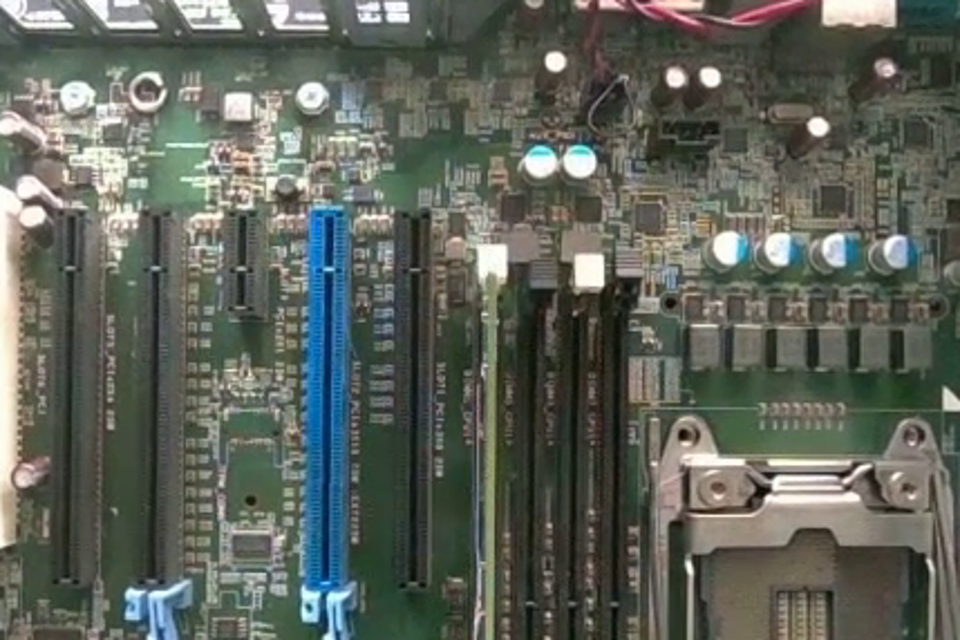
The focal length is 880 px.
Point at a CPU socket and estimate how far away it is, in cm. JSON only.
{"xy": [806, 578], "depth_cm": 21.7}
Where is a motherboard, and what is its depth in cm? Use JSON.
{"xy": [656, 388], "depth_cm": 22.0}
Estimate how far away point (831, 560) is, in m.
0.217
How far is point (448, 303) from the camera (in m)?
0.220
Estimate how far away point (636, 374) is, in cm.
22.0
